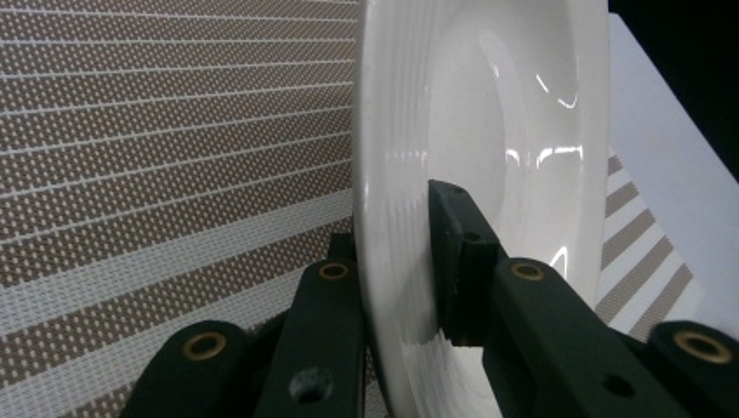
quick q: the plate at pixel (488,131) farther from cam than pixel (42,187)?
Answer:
yes
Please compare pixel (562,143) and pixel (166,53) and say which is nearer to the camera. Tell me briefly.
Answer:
Of pixel (166,53) and pixel (562,143), the one nearer the lens is pixel (166,53).
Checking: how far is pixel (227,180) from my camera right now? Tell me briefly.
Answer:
Pixel (227,180) is at a depth of 13.2 centimetres.
